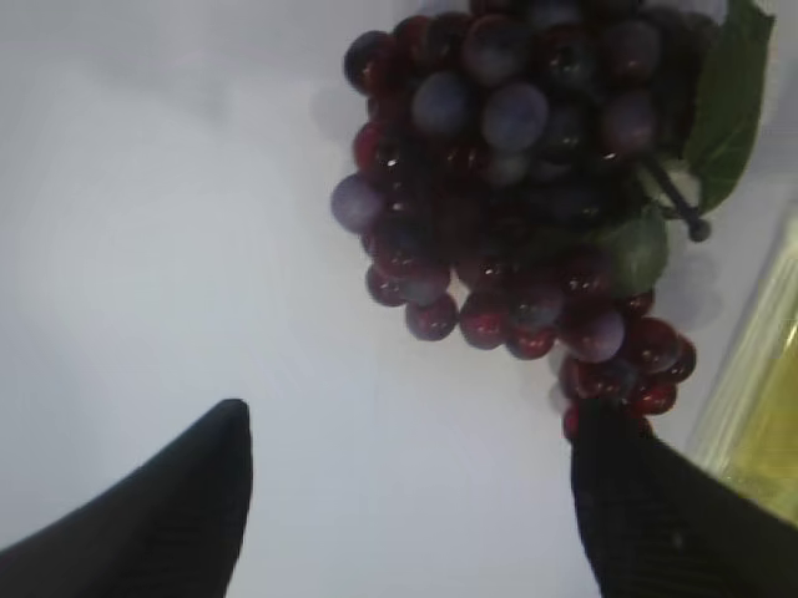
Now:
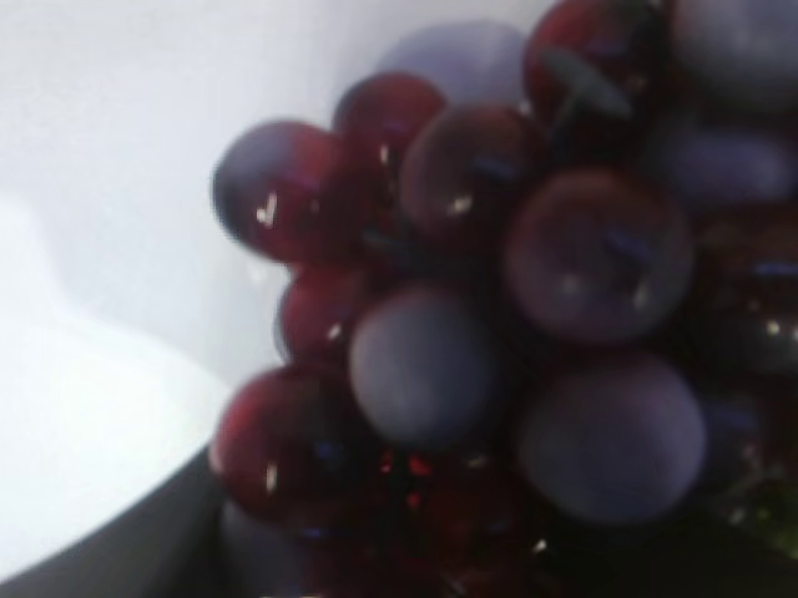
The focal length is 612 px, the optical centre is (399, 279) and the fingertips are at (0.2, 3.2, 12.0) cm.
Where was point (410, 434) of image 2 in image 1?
[434, 127]
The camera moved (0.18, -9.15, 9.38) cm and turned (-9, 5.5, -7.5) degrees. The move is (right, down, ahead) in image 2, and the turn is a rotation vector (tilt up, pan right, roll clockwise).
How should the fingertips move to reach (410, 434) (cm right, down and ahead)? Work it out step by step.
In image 1: (434, 127)
Lens distortion: small
With the camera's turn undone = (434, 127) rotated by (9, -5.5, 7.5) degrees = (403, 23)
Disparity in y = 23 − 434 = -411 px
Pixels from centre = 23 − 279 = -256 px
Depth = (focal length × move down − pixels from centre × move ahead) / disparity = (612 × (-9.15) − (-256) × 9.38) / (-411) = (-5599.8 − (-2401.28)) / (-411) = -3198.52 / (-411) = 7.8 cm
Right of the camera = (x − centre x) × depth / focal length = (410 − 399) × 7.8 / 612 = 0.1 cm
Down from the camera = (y − centre y) × depth / focal length = (434 − 279) × 7.8 / 612 = 2.0 cm
From the fingertips = (right, down, depth) − fingertips = (0.1, 2.0, 7.8) − (0.2, 3.2, 12.0) = (-0.1, -1.2, -4.2) cm
Between the fingers? no
